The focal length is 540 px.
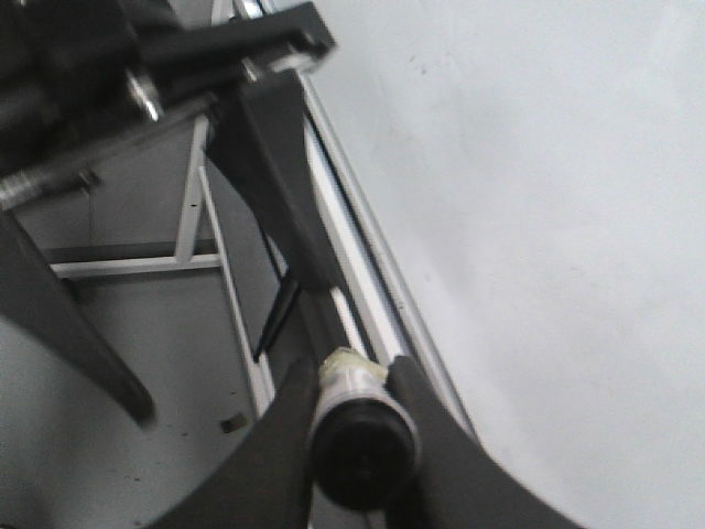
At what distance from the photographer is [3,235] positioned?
0.382 feet

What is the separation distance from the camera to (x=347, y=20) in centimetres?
46.1

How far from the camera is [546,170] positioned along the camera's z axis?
0.932ft

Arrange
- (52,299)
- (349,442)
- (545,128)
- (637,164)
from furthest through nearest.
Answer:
(545,128), (637,164), (52,299), (349,442)

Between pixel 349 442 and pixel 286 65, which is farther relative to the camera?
pixel 286 65

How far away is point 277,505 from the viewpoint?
0.210ft

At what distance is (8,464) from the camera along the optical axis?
978 millimetres

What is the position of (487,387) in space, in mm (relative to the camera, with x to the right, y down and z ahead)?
(83, 85, 344)

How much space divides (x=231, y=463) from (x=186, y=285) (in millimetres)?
1291

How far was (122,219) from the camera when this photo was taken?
113.1 cm

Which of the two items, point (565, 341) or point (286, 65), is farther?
point (565, 341)

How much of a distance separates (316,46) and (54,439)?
3.629ft

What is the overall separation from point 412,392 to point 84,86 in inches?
4.19

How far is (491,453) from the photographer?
34.7 cm

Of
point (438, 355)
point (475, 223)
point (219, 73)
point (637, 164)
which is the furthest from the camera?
point (438, 355)

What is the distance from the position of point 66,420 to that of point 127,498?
0.202 metres

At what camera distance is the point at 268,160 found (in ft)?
0.573

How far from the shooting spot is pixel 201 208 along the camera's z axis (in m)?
1.164

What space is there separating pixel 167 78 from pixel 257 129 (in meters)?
0.029

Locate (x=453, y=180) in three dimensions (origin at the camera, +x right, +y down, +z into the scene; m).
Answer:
(0.063, -0.047, 0.351)

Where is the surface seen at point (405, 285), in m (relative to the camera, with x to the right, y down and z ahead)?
(0.037, 0.025, 0.411)

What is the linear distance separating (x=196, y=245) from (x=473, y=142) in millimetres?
1052

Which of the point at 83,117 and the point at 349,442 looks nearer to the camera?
the point at 349,442
